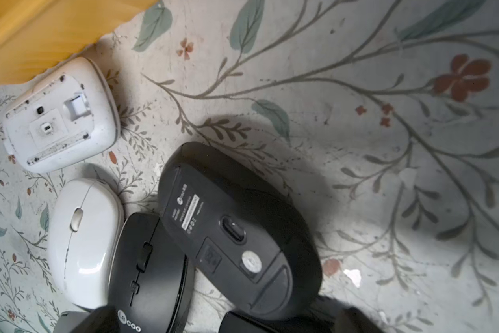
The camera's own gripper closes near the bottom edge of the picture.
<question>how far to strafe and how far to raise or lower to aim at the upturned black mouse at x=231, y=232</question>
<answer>right by 0 millimetres / up by 5 millimetres</answer>
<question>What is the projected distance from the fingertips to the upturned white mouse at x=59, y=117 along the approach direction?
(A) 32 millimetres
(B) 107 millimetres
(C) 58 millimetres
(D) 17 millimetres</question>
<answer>(B) 107 millimetres</answer>
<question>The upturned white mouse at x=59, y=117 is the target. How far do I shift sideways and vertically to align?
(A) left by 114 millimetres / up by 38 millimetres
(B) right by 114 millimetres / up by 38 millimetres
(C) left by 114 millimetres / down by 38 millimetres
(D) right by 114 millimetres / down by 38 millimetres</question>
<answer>(A) left by 114 millimetres / up by 38 millimetres</answer>
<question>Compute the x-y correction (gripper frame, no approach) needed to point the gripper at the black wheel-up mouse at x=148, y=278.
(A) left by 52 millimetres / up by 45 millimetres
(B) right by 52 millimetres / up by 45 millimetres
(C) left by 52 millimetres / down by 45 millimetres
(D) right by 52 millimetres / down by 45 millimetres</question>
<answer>(C) left by 52 millimetres / down by 45 millimetres</answer>
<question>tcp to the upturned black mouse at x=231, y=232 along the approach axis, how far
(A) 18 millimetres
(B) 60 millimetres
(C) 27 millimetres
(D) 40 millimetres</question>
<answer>(D) 40 millimetres</answer>
